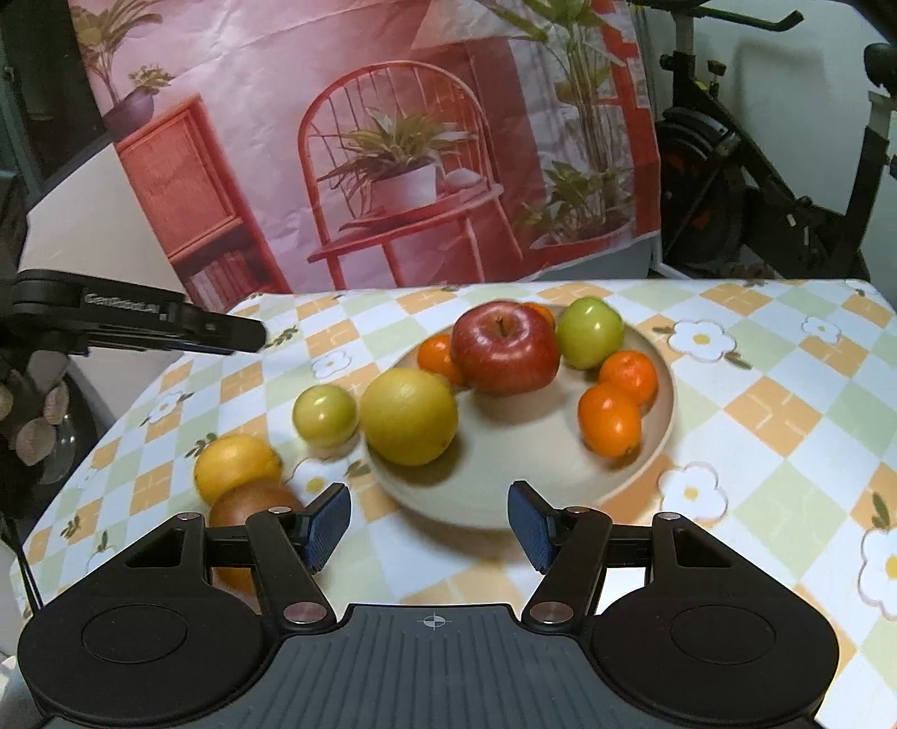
Query: Distance from camera: which is greater, the green fruit at (325,414) or the brown fruit at (241,502)?
Result: the green fruit
Query: Measure the red apple at (505,350) to the plate at (518,436), straight line.
Result: approximately 5.4 centimetres
Query: Planning a pinch grasp: is the red apple narrower than the 5 centimetres finger gap?
Result: no
Query: What is the depth value of the red apple?
Result: approximately 24.2 centimetres
